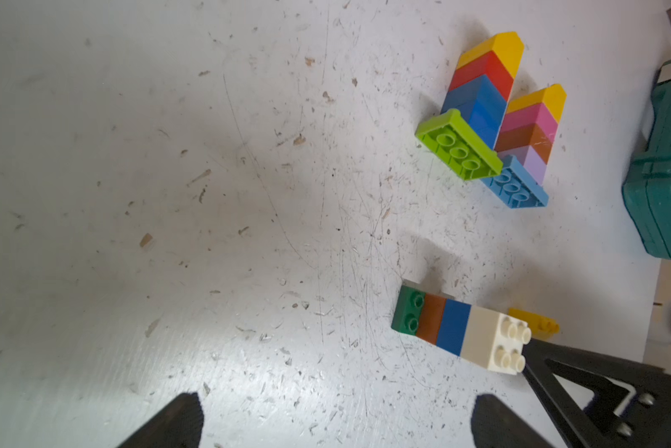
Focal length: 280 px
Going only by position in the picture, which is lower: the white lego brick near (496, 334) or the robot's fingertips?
The robot's fingertips
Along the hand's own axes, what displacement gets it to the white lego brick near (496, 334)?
Right by 91mm, then down by 25mm, then forward by 60mm
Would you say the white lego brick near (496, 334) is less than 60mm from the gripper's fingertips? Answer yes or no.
No
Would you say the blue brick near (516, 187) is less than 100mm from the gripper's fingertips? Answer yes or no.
No
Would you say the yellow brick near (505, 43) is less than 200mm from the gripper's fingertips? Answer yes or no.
No
